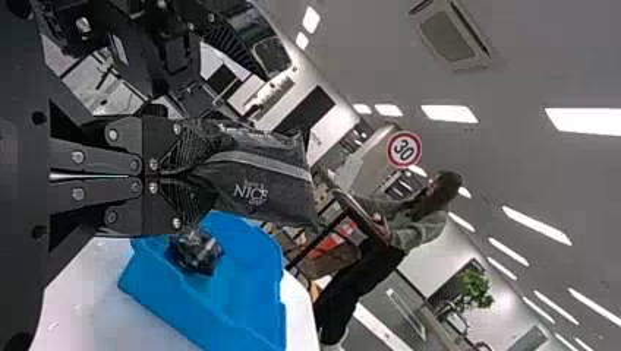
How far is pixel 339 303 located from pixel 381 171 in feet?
12.45

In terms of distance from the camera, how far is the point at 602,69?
2068mm

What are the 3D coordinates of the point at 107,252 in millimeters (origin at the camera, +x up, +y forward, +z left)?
(-101, 406, 267)

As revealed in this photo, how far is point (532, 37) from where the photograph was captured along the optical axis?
89.85 inches

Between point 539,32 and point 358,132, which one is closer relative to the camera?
point 539,32

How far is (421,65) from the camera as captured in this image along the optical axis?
3.71 metres

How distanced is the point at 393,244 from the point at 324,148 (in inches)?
194.94

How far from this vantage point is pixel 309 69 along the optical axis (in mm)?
6587

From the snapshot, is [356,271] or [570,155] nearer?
[356,271]

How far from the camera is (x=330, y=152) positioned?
680.2 centimetres

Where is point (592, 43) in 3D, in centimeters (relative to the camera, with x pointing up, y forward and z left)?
(83.0, 199.9, -175.0)

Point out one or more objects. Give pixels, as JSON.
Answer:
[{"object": "black package", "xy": [252, 192]}]

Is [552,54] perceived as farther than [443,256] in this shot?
No

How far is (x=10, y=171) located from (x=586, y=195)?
4.26 meters

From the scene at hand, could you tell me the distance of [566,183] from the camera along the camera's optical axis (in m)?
3.36

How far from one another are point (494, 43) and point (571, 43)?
1.927ft

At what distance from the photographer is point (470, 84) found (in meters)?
3.25

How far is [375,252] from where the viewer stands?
197.9 cm
